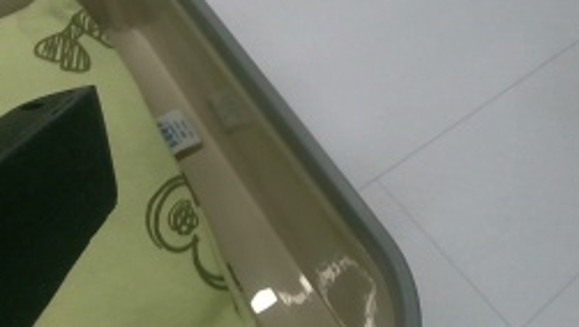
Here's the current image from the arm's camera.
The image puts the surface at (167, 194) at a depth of 8.1 in.
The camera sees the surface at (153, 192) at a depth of 8.2 in.
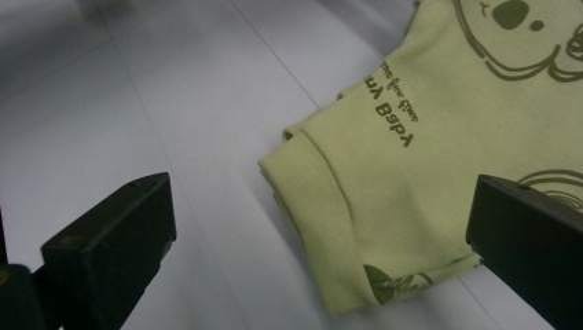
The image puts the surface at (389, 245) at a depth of 4.6 in.
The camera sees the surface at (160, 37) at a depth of 8.7 in.
